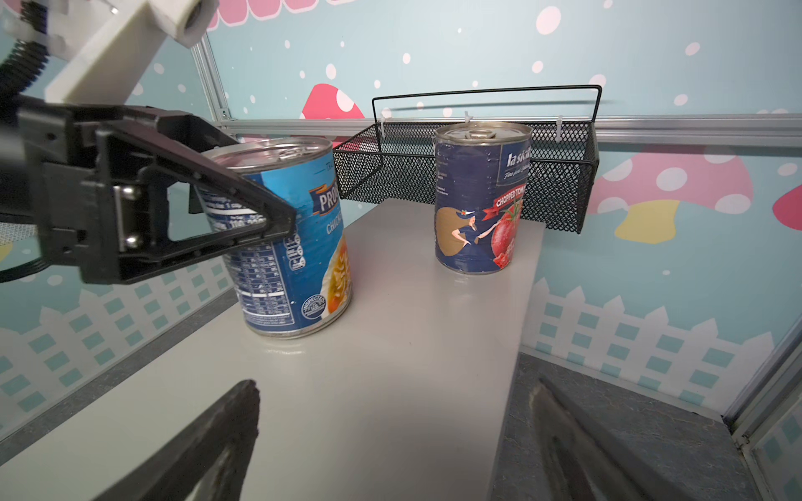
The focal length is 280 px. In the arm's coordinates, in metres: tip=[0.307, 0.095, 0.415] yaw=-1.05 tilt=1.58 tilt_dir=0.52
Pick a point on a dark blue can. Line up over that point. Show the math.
Dark blue can: at (483, 152)
Going straight down, the gripper lands at: (396, 492)
Gap right in the image ≈ 0.067 m
Gap up in the image ≈ 0.138 m
Image right, in the arm's axes = (cos(yaw), sin(yaw)) = (cos(-1.05), sin(-1.05)) = (0.498, -0.867)
Image up, in the arm's axes = (-sin(yaw), cos(yaw)) = (0.867, 0.498)
Move = gap right · image right + gap up · image up = 0.067 · (0.498, -0.867) + 0.138 · (0.867, 0.498) = (0.153, 0.011) m
Goal = tip + move = (0.307, 0.095) + (0.153, 0.011) = (0.460, 0.106) m
Distance to move = √(0.153² + 0.011²) = 0.153 m
Lined up already (within 0.02 m)? 0.153 ≥ 0.02, so no
